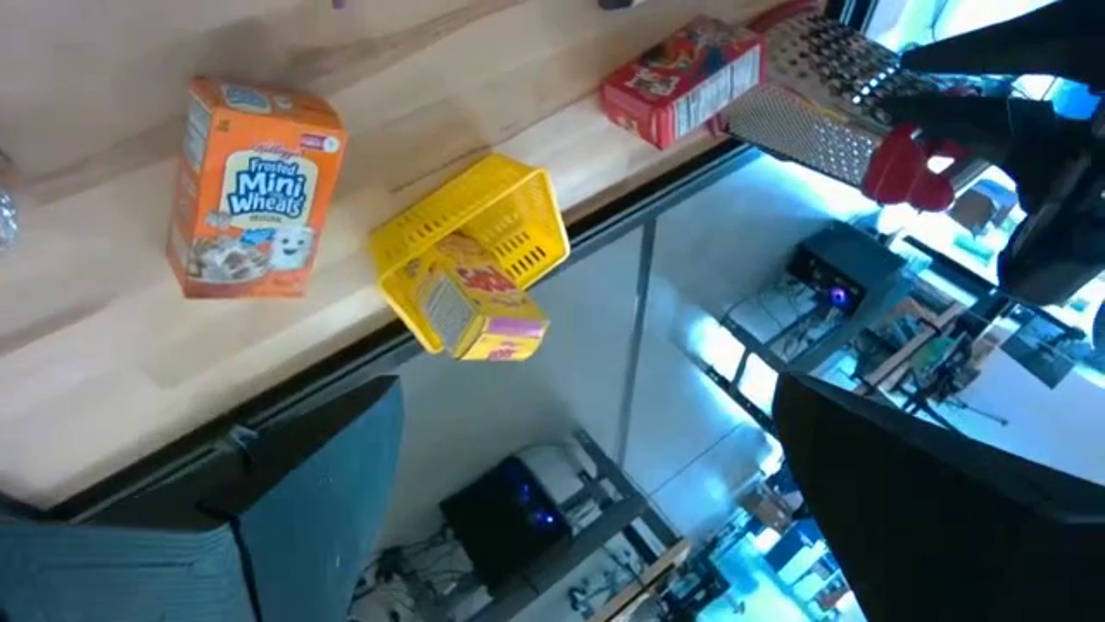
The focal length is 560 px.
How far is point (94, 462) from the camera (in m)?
0.410
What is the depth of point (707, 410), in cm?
443.2
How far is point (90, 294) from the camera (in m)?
0.337
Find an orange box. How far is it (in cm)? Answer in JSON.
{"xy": [256, 184], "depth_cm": 31.4}
